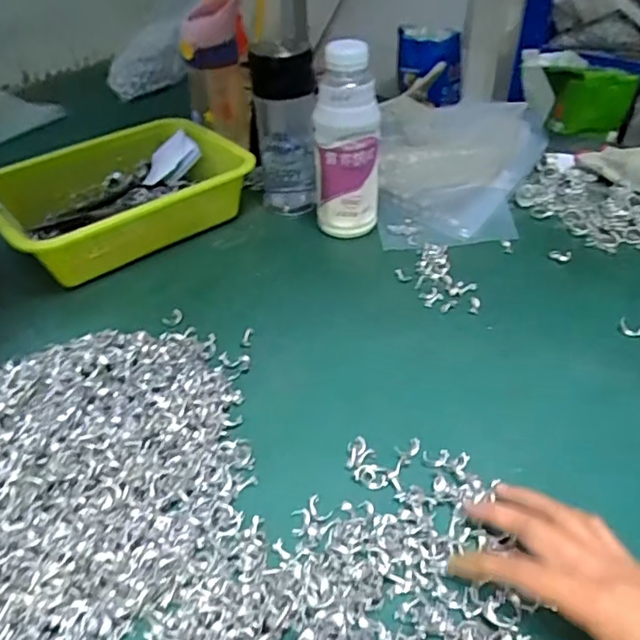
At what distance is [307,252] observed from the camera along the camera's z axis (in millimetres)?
606

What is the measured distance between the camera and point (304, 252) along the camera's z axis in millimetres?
606

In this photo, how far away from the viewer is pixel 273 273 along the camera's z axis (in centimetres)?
57.4

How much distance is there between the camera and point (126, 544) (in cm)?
34.7

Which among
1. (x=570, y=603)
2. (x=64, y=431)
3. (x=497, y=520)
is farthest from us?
(x=64, y=431)

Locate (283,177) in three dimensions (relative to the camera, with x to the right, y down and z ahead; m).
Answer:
(-0.042, -0.166, 0.654)

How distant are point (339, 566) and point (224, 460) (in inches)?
4.46

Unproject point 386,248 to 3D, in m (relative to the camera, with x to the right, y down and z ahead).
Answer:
(0.074, -0.080, 0.625)

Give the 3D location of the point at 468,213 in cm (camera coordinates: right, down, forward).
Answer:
(17.3, -12.4, 65.2)

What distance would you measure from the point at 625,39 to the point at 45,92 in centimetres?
160.7

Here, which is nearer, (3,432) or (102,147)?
(3,432)

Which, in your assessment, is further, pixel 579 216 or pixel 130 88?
pixel 130 88

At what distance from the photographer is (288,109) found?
57.9 centimetres

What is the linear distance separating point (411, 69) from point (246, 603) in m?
2.006

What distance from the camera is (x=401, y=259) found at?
1.976 ft

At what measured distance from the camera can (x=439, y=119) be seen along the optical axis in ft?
2.592

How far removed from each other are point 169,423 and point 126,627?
0.436 feet

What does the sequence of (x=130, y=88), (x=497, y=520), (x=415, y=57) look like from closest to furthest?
(x=497, y=520) → (x=130, y=88) → (x=415, y=57)

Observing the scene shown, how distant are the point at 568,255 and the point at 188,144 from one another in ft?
1.465

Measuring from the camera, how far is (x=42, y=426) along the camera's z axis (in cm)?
38.4

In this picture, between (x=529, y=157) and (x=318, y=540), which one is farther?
(x=529, y=157)

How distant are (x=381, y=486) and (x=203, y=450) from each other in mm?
129

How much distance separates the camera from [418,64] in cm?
193.8
